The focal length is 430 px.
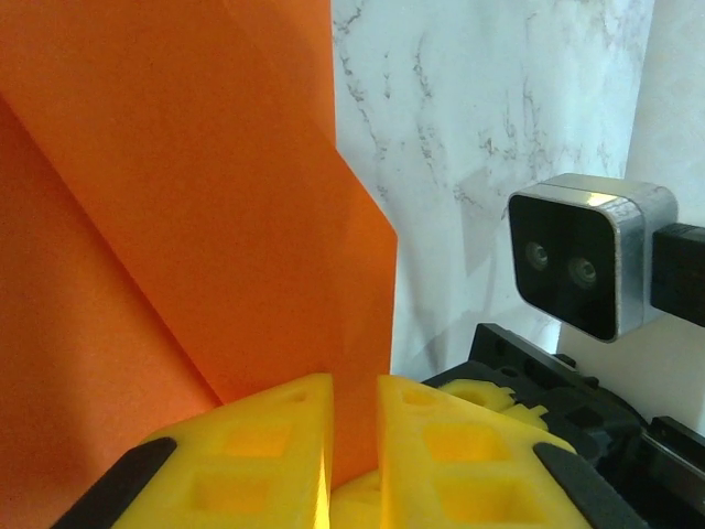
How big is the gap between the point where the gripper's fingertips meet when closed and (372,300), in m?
0.02

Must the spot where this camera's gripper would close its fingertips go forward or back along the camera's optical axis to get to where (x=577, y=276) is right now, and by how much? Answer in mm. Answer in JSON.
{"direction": "forward", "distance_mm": 31}

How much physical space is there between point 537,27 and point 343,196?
179 mm

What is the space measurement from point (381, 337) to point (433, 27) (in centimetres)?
9.9

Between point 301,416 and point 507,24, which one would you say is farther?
point 507,24

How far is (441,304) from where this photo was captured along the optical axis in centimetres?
17.2

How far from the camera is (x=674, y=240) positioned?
0.11m

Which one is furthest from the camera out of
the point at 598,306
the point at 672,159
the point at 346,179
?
the point at 672,159

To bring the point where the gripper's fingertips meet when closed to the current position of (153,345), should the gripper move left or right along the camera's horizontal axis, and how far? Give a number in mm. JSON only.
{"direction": "left", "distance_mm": 35}

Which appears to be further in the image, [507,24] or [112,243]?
[507,24]

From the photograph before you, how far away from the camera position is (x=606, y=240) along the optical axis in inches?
4.39

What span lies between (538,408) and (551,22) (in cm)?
20.0

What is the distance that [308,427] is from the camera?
0.220ft

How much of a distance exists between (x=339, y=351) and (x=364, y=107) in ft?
0.21

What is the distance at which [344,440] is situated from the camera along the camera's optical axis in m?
0.11

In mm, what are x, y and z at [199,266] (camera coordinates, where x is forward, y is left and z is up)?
(76, 27, -1)

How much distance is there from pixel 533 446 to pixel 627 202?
7.8 cm

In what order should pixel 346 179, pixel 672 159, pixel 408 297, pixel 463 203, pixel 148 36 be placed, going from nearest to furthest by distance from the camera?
pixel 148 36
pixel 346 179
pixel 408 297
pixel 463 203
pixel 672 159

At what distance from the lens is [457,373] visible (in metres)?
0.15

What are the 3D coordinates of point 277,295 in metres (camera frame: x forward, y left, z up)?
(0.087, 0.015, -0.007)

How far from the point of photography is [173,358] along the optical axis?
78 millimetres

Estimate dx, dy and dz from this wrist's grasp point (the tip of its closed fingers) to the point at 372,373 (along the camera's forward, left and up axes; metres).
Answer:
(0.012, -0.004, 0.002)

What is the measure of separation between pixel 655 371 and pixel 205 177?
0.449ft

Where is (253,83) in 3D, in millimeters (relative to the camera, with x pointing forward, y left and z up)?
(75, 17, 31)

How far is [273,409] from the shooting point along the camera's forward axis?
2.87 inches

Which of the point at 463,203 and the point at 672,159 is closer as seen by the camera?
the point at 463,203

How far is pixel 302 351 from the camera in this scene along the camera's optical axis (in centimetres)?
9.4
